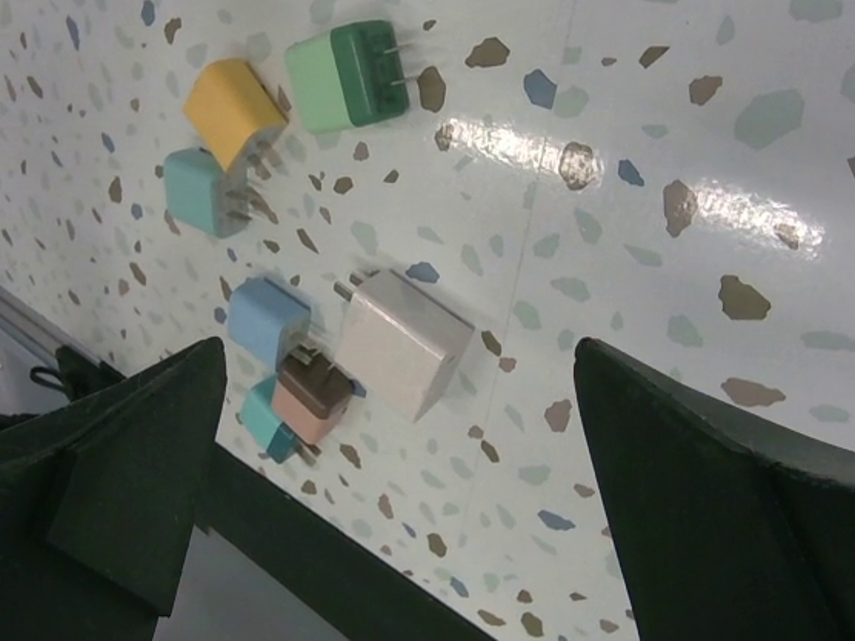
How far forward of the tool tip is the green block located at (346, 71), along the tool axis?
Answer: 5.7 inches
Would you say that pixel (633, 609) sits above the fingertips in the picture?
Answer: no
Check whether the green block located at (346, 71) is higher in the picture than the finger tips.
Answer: yes
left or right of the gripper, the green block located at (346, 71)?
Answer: left
